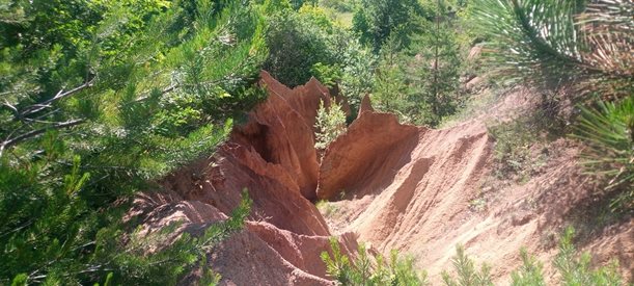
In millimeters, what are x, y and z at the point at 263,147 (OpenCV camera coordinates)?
(-1511, 116, 17297)

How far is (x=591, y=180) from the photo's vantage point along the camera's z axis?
9328 millimetres

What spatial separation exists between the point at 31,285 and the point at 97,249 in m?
0.59

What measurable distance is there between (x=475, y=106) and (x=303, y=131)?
5.69 meters

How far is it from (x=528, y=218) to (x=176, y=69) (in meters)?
7.15

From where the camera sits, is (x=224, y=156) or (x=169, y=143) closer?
(x=169, y=143)

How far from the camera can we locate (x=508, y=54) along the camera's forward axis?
6.41 m

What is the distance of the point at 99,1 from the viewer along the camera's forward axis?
1107cm

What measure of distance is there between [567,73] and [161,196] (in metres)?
5.70

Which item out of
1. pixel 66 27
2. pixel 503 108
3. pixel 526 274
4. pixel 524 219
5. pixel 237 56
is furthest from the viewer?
pixel 503 108

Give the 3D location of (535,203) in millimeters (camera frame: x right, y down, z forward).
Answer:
(3872, 1064, 10922)

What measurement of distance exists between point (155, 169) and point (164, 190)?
3.17 meters

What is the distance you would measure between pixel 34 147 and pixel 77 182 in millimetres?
579

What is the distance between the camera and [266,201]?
13.0 metres

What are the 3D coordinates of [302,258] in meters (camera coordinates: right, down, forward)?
(-0.22, 1.77, 9.48)

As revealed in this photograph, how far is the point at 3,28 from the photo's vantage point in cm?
672

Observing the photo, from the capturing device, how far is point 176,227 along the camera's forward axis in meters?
6.18

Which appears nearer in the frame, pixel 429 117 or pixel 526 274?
pixel 526 274

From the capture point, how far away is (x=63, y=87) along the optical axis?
6152 mm

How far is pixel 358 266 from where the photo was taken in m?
4.98

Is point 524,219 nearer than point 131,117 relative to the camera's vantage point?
No

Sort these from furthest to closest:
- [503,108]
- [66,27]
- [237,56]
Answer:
[503,108] > [66,27] > [237,56]

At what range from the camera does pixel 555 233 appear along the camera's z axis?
9906mm
